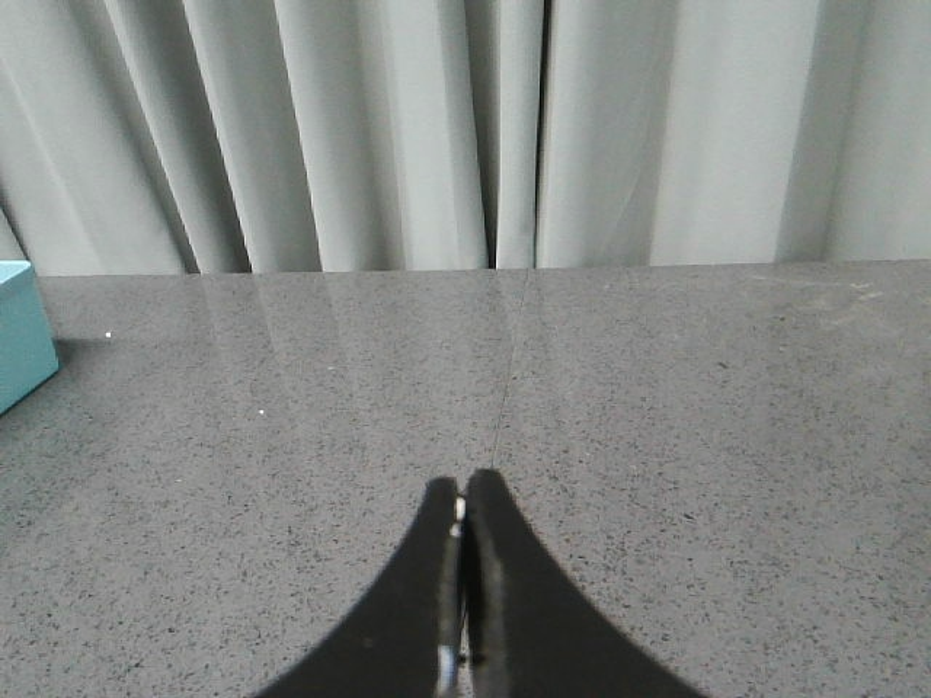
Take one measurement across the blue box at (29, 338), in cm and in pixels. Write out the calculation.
Physical span ≈ 11.1 cm
Endpoints: (29, 263), (29, 393)
Span in the image = 393 - 263 = 130 px
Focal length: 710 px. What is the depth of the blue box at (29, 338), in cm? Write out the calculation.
Depth = focal length * physical span / span in the image = 710 * 11.1 / 130 = 60.6 cm
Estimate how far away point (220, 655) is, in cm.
37.2
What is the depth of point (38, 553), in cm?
45.1
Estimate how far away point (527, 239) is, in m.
0.74
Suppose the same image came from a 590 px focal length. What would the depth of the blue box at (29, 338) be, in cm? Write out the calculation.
Depth = focal length * physical span / span in the image = 590 * 11.1 / 130 = 50.4 cm
